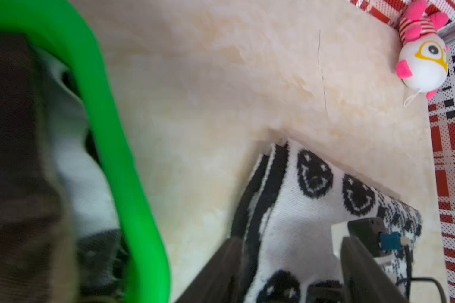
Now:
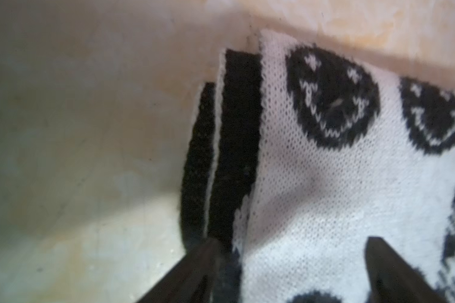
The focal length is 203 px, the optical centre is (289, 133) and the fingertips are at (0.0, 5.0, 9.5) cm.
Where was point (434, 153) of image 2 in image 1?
[355, 214]
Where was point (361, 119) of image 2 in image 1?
[323, 187]
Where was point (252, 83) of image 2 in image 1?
[284, 160]
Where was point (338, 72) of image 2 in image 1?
[317, 164]
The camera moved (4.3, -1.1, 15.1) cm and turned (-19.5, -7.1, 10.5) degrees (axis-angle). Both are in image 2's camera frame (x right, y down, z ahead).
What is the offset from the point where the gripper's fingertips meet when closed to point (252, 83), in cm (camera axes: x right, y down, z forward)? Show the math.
Same point in image 1: (284, 160)
Lens distortion: small
Without the rotation = (284, 160) rotated by (19.5, 7.1, -10.5) degrees = (308, 88)
Parallax in x = 308 - 252 = 56 px
Pixels from centre = 308 - 289 = 19 px
Depth = (focal length * move right - pixels from centre * move ahead) / parallax = (203 * 4.3 - 19 * 15.1) / 56 = (872.9 - 286.9) / 56 = 586 / 56 = 10.5 cm
Right of the camera ≈ -1.9 cm
Down from the camera ≈ -2.4 cm
Offset = (right, down, depth) - fingertips = (-1.9, -2.4, 10.5) - (0.0, 5.0, 9.5) = (-1.9, -7.4, 1.0) cm
Between the fingers? no
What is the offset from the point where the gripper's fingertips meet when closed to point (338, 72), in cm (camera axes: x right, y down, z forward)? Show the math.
Same point in image 1: (317, 164)
Lens distortion: small, but non-square pixels can throw off triangulation
Depth by eye ≈ 12.0 cm
Right of the camera ≈ 2.9 cm
Down from the camera ≈ -3.4 cm
Offset = (right, down, depth) - fingertips = (2.9, -3.4, 12.0) - (0.0, 5.0, 9.5) = (2.9, -8.4, 2.5) cm
Between the fingers? no
